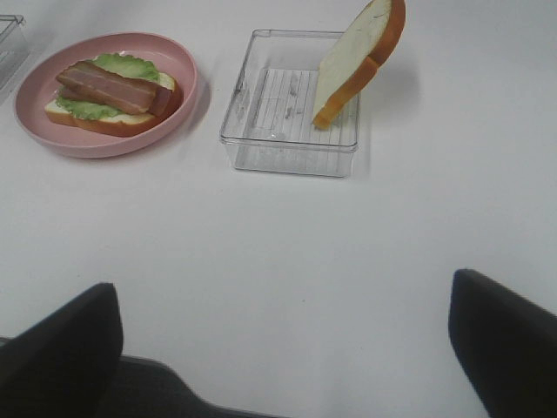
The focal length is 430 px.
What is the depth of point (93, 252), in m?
0.397
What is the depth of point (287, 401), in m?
0.311
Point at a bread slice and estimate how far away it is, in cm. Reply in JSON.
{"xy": [364, 47], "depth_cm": 41.9}
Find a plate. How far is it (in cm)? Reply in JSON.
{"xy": [172, 60], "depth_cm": 54.7}
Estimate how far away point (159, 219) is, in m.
0.416
